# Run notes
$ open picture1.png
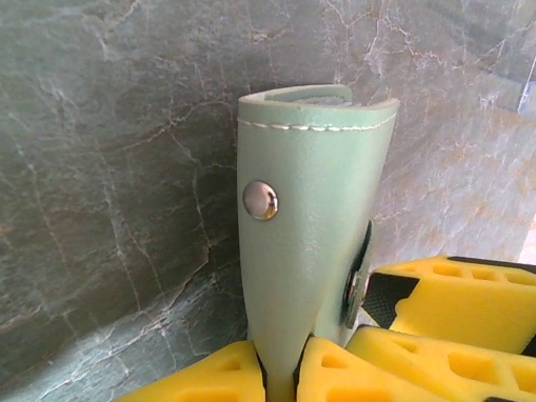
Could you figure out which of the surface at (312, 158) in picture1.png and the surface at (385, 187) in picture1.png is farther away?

the surface at (385, 187) in picture1.png

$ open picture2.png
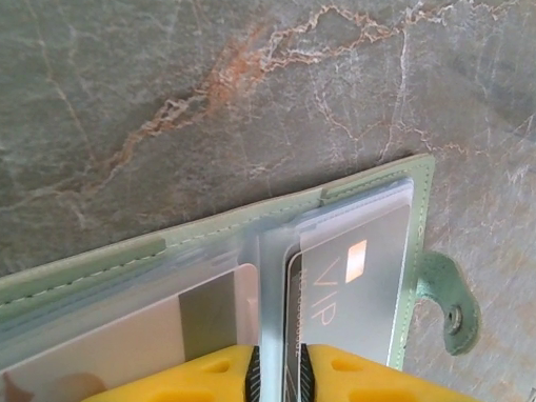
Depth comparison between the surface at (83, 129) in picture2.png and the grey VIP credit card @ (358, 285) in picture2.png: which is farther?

the grey VIP credit card @ (358, 285) in picture2.png

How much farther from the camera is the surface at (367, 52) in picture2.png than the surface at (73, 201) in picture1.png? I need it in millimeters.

30 mm

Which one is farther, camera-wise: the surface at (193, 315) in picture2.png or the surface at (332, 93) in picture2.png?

the surface at (332, 93) in picture2.png

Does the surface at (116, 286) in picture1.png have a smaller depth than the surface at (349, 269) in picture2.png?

yes

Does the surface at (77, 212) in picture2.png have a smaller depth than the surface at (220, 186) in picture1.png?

yes

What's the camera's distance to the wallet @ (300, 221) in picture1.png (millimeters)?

approx. 70 mm

